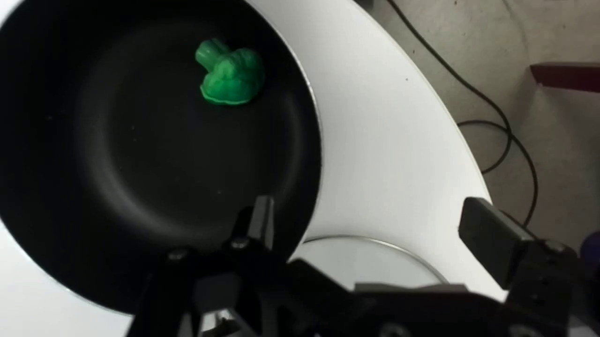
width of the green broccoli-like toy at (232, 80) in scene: 0.047 m
